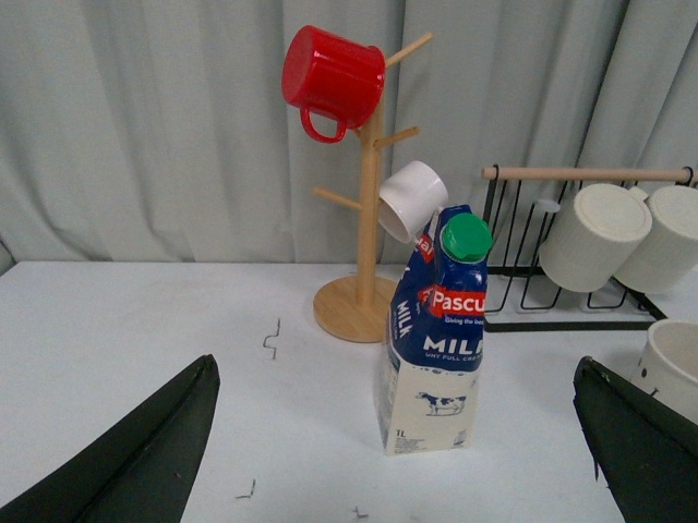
**Question:** How far away does the spot at pixel (564, 64) sit from the point where this was shot? (Unit: mm) Leave out the unit.
**Answer:** 467

**Question:** What is the distance between the camera and the spot at pixel (242, 425)? (Unit: mm) Leave out the unit.
**Answer:** 393

**Question:** Distance from camera to the spot at pixel (69, 94): does it exceed 400 millimetres? Write 1 for yes and 0 for no.
**Answer:** 1

**Question:** The spot at pixel (82, 366) or the spot at pixel (612, 467), farther from camera?
**Answer:** spot at pixel (82, 366)

**Question:** Which one is deeper in the image, the spot at pixel (360, 412) or the spot at pixel (312, 251)?
**Answer:** spot at pixel (312, 251)

**Question:** What is the direct line distance between the spot at pixel (242, 425) and the spot at pixel (612, 467)? (Unit: mm) Leave out the unit.
**Answer:** 355

